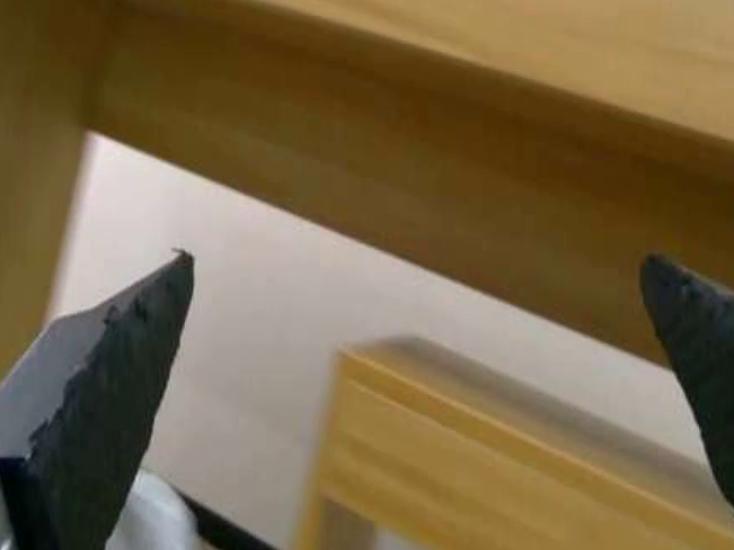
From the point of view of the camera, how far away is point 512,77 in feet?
1.247

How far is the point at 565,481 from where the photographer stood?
1.227 feet

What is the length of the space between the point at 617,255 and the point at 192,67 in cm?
68.1

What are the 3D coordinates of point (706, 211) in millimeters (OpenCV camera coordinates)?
(426, -60, 676)

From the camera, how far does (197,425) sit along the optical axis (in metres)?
1.161

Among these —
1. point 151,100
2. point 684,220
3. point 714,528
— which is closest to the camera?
point 714,528

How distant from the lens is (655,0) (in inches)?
14.06

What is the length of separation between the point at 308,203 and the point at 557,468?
0.540 metres

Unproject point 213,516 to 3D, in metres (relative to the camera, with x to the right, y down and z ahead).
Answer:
(-0.315, 0.372, 1.124)

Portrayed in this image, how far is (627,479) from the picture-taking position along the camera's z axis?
14.92 inches

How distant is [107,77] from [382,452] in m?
0.792

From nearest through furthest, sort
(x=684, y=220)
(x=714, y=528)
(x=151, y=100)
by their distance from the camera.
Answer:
(x=714, y=528)
(x=684, y=220)
(x=151, y=100)

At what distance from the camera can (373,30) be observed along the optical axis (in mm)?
405

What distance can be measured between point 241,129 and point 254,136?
0.079 ft

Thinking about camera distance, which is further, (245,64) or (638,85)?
(245,64)

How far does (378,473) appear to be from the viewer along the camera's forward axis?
404mm

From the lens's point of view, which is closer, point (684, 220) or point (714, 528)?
point (714, 528)

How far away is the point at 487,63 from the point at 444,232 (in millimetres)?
394

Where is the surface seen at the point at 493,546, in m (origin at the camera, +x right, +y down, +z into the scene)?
(0.090, 0.146, 0.389)

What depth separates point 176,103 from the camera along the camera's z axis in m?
0.908

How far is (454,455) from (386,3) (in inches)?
9.98

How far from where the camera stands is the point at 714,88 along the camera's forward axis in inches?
13.78

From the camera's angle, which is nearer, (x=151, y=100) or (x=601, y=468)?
(x=601, y=468)
